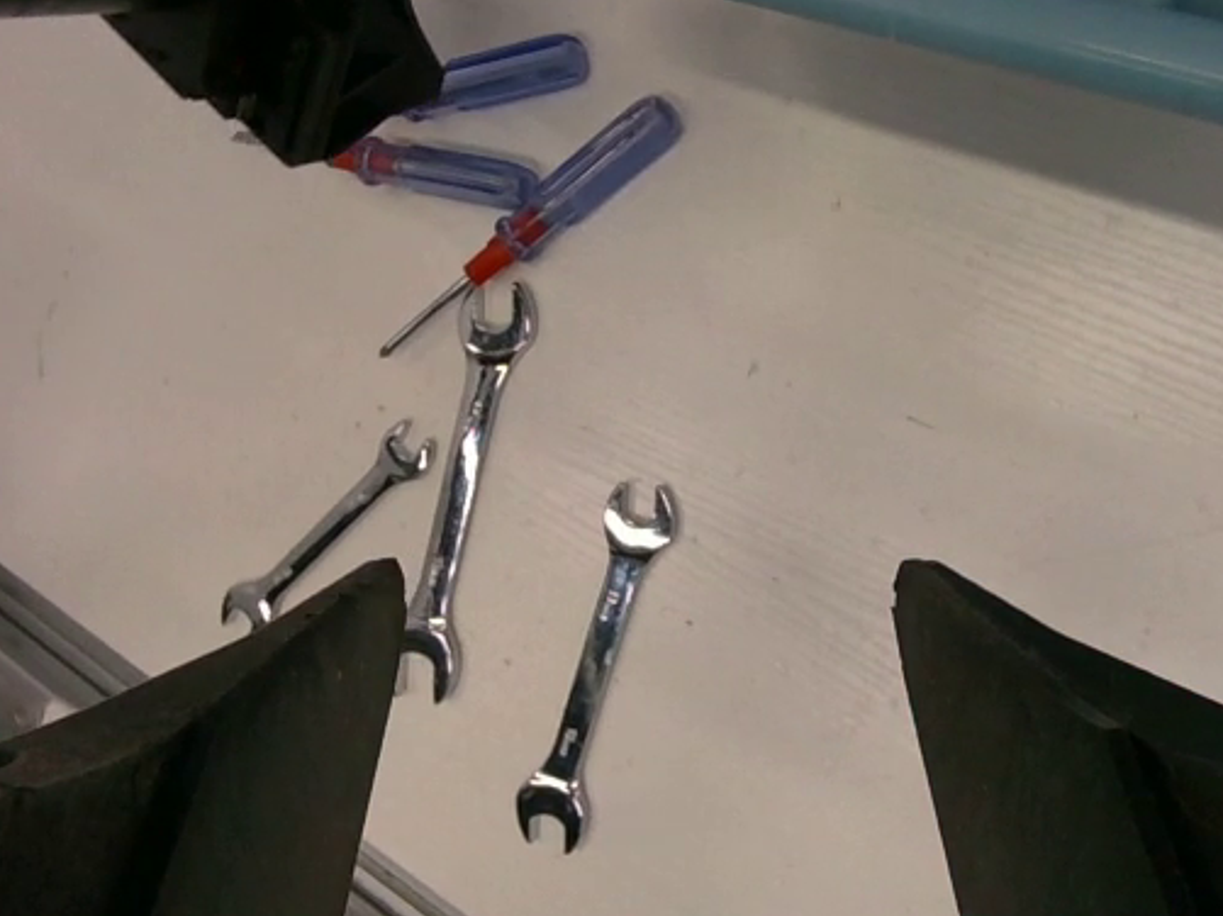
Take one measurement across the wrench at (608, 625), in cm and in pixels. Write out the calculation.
Physical span: about 12.7 cm
Edges: (550, 814), (640, 521)
Span in pixels = sqrt((640 - 550)^2 + (814 - 521)^2) = 307 px
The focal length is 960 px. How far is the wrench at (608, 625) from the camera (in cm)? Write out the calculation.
Depth = focal length * physical span / span in pixels = 960 * 12.7 / 307 = 39.7 cm
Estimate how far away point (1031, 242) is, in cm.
30.7
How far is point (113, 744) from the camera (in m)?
0.079
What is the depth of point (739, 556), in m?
0.352
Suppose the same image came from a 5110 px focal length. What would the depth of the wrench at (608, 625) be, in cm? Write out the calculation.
Depth = focal length * physical span / span in pixels = 5110 * 12.7 / 307 = 211.4 cm
